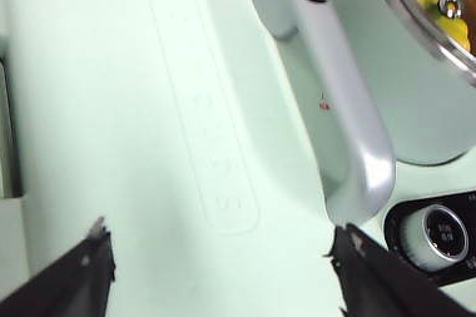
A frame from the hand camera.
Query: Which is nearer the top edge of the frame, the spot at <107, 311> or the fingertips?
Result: the fingertips
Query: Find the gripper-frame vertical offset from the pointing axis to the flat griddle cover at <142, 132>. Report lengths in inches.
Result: 1.1 inches down
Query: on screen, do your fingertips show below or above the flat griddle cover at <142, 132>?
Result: below
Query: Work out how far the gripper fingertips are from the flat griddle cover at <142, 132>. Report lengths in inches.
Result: 5.1 inches
